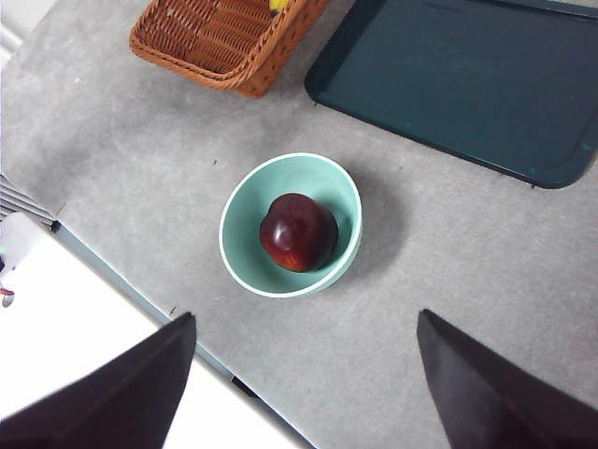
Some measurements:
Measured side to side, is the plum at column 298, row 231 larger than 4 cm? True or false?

True.

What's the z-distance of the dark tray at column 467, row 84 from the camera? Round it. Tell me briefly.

Maybe 37 cm.

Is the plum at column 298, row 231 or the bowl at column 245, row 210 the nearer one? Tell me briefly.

That would be the plum.

